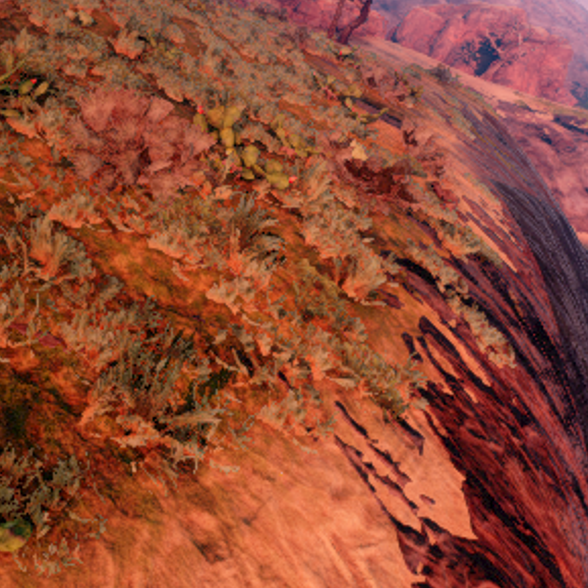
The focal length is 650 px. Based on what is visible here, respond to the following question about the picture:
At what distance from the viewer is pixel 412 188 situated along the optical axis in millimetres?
7577

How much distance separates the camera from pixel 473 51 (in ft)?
145

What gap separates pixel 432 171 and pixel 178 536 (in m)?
8.21

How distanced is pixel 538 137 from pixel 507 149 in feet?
55.7

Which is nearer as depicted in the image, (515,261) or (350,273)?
(350,273)

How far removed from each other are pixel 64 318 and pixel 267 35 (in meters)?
10.3

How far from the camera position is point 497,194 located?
1298cm

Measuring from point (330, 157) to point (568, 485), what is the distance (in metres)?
3.84

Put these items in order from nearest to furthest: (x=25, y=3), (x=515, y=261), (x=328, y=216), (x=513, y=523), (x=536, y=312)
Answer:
(x=513, y=523) → (x=328, y=216) → (x=25, y=3) → (x=536, y=312) → (x=515, y=261)

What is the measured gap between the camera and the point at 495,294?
8.20 meters

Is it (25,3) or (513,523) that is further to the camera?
(25,3)

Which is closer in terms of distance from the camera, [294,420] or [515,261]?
[294,420]

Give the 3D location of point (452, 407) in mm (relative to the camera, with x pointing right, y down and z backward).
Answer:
(1197, 823, -5657)

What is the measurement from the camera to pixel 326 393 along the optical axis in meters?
4.73

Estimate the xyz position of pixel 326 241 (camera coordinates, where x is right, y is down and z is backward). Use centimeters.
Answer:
(28, -52, -611)

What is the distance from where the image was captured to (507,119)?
1370 inches

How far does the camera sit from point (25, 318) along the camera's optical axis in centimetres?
359

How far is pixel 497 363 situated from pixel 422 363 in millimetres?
1365

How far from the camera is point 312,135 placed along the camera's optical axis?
8.67 meters

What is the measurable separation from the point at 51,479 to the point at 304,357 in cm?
208

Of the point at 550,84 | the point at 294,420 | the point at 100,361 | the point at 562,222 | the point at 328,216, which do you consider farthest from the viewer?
the point at 550,84

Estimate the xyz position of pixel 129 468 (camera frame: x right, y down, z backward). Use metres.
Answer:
(-0.83, 0.83, -3.35)

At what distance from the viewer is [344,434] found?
15.0 feet
